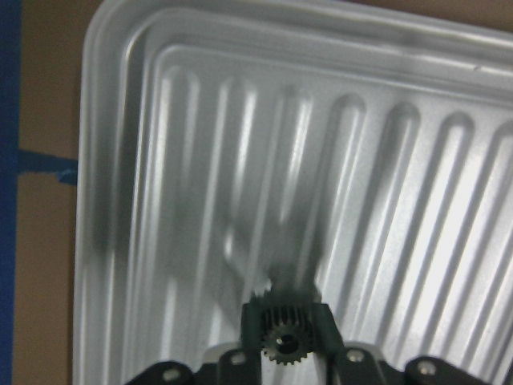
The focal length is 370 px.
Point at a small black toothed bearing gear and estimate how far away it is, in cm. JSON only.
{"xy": [287, 336], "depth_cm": 14.2}
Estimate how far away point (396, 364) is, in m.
0.104
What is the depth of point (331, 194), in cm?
14.4
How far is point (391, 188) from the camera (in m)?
0.143
